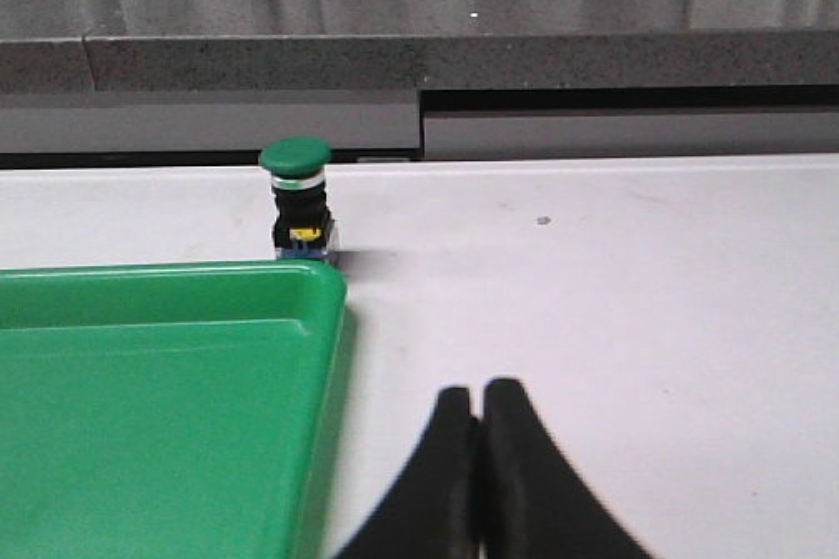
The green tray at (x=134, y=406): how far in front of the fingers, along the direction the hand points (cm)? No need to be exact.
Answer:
Estimated 22cm.
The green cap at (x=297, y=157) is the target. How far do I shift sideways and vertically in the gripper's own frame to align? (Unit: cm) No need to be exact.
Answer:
It's 10cm to the left and 5cm down.
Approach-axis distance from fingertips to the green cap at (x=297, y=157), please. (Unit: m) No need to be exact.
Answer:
Roughly 0.32m ahead of the tips.
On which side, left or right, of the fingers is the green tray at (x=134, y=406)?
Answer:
Left, I think.
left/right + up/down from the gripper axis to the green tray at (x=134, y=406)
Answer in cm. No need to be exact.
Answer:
You'd move 16cm to the left and 14cm down.
